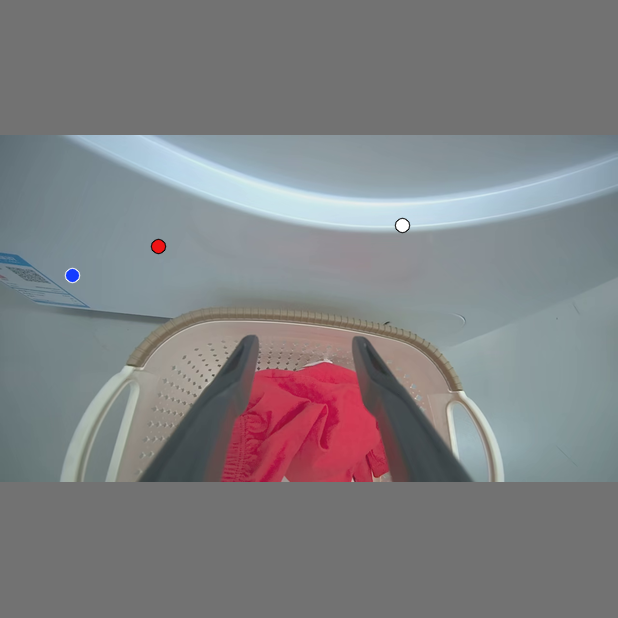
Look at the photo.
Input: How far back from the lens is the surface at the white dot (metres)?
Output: 0.16 m.
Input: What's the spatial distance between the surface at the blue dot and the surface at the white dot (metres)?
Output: About 0.29 m, straight-line.
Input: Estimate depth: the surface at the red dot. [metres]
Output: The surface at the red dot sits about 0.18 m away.
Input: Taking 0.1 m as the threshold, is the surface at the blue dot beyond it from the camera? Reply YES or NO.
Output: YES
